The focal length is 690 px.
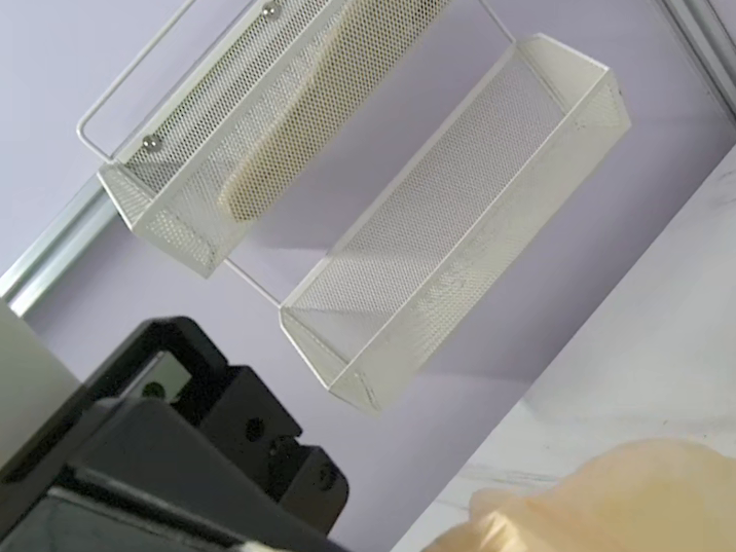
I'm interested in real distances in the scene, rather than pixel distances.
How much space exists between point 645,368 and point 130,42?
1.610 ft

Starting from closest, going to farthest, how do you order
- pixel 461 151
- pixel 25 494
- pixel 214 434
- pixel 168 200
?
pixel 25 494, pixel 214 434, pixel 168 200, pixel 461 151

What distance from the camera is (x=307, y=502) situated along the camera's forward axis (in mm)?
197

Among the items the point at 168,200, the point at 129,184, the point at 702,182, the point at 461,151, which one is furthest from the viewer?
the point at 702,182

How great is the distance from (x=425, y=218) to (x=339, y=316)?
117mm

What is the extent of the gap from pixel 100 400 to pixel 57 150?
511 mm

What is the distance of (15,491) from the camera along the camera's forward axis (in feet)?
0.510

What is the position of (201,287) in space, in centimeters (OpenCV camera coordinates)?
(-13.9, 1.4, 67.7)

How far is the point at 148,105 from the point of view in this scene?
64.7 centimetres

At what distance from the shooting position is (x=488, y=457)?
659mm

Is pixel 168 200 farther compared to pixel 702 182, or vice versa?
pixel 702 182

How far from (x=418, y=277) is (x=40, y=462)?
1.715 ft

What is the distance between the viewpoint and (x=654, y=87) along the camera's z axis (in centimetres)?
70.3

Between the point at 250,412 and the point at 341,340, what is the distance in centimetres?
47.6

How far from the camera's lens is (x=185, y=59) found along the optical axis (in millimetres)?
644

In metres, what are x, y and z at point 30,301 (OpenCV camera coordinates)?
(-0.264, 0.025, 0.647)

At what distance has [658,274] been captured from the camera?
632 mm

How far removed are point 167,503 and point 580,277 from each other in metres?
0.648

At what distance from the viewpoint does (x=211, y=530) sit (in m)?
0.134

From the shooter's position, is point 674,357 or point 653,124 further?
point 653,124

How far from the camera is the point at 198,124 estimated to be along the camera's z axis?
25.04 inches

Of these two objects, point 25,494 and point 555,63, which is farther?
point 555,63

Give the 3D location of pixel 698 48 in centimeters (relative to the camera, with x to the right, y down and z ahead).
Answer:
(34.5, -22.2, 69.0)
